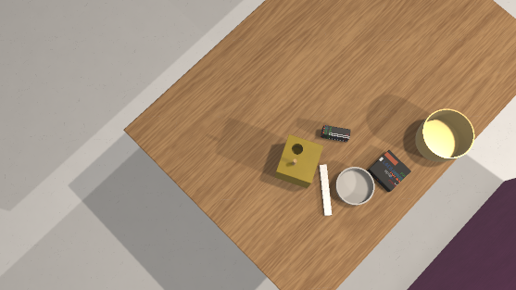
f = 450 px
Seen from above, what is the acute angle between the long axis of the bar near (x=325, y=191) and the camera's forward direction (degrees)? 5 deg.
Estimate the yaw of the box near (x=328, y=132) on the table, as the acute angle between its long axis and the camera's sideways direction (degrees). 10 deg.
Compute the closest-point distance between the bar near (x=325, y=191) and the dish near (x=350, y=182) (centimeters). 1.3 cm.
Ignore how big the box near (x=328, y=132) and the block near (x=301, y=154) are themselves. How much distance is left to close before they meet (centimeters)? 3.4 cm.
